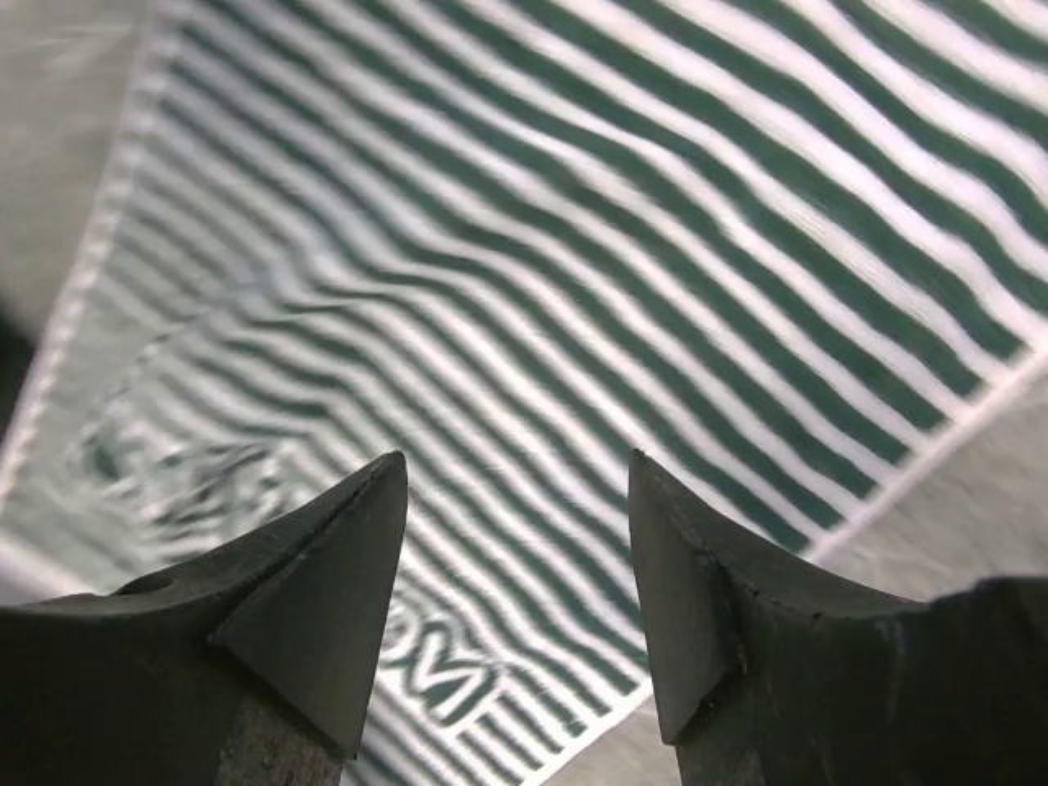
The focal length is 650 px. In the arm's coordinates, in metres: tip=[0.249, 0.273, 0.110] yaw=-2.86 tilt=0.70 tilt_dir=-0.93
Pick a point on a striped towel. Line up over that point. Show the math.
Striped towel: pixel (508, 241)
Where the gripper would land: (602, 383)
Offset right in the image ~ -0.036 m
Offset up in the image ~ 0.053 m
Image right, in the arm's axes = (cos(yaw), sin(yaw)) = (cos(-2.86), sin(-2.86)) = (-0.961, -0.278)
Image up, in the arm's axes = (-sin(yaw), cos(yaw)) = (0.278, -0.961)
Move = offset right * image right + offset up * image up = -0.036 * (-0.961, -0.278) + 0.053 * (0.278, -0.961) = (0.049, -0.041) m
Target = tip + move = (0.249, 0.273) + (0.049, -0.041) = (0.298, 0.232) m
Length of the move = sqrt(0.049**2 + (-0.041)**2) = 0.064 m
Lined up already (within 0.02 m)? 0.064 >= 0.02, so no
